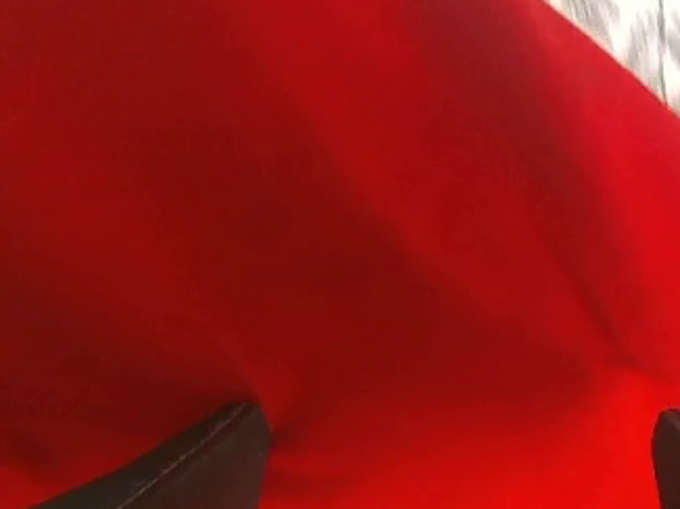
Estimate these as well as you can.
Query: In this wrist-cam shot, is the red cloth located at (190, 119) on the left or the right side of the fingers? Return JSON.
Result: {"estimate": "left"}
